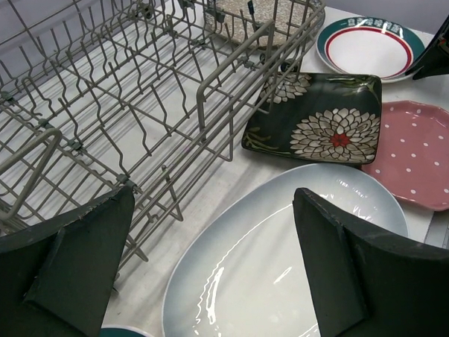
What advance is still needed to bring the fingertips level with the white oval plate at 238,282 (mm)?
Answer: 25 mm.
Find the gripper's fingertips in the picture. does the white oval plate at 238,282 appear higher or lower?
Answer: Lower.
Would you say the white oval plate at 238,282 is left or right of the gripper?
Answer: Right.
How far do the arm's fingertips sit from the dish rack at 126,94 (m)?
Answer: 0.446 m.
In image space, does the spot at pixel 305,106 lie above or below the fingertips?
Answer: Above.
